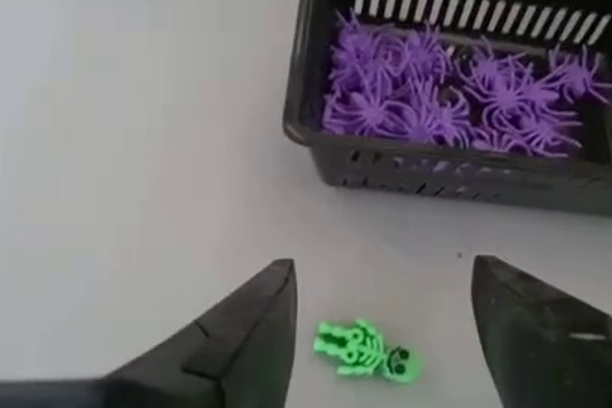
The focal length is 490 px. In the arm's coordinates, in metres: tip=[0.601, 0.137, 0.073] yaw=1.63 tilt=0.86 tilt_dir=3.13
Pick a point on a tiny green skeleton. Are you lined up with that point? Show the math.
Tiny green skeleton: at (365, 353)
Where the gripper would land if lowered vertically: (352, 349)
Gap right in the picture ≈ 0.004 m
Gap up in the picture ≈ -0.001 m
Picture right, in the arm's axes = (cos(yaw), sin(yaw)) = (cos(1.63), sin(1.63)) = (-0.059, 0.998)
Picture up, in the arm's axes = (-sin(yaw), cos(yaw)) = (-0.998, -0.059)
Move = gap right × picture right + gap up × picture up = 0.004 × (-0.059, 0.998) + (-0.001) × (-0.998, -0.059) = (0.001, 0.004) m
Goal = tip + move = (0.601, 0.137) + (0.001, 0.004) = (0.602, 0.141) m
Length of the move = √(0.001² + 0.004²) = 0.004 m
Lined up (within 0.02 m)? 0.004 < 0.02, so yes
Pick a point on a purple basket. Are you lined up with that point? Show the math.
Purple basket: at (536, 78)
Where the gripper would land if lowered vertically: (352, 349)
Gap right in the picture ≈ 0.083 m
Gap up in the picture ≈ 0.119 m
Picture right, in the arm's axes = (cos(yaw), sin(yaw)) = (cos(1.63), sin(1.63)) = (-0.059, 0.998)
Picture up, in the arm's axes = (-sin(yaw), cos(yaw)) = (-0.998, -0.059)
Move = gap right × picture right + gap up × picture up = 0.083 × (-0.059, 0.998) + 0.119 × (-0.998, -0.059) = (-0.124, 0.076) m
Goal = tip + move = (0.601, 0.137) + (-0.124, 0.076) = (0.477, 0.213) m
Length of the move = √((-0.124)² + 0.076²) = 0.145 m
Lined up (within 0.02 m)? 0.145 ≥ 0.02, so no
